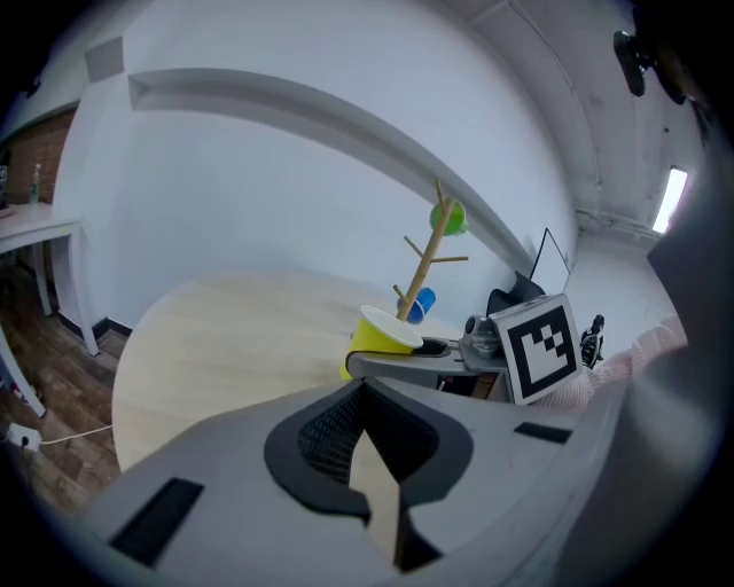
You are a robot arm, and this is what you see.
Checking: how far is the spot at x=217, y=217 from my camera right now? 60.5 cm
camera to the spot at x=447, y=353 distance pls 13.8 cm
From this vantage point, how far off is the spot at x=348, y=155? 69.4 cm
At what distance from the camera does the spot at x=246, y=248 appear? 69.8 cm
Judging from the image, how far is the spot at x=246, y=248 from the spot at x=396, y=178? 81.4 cm
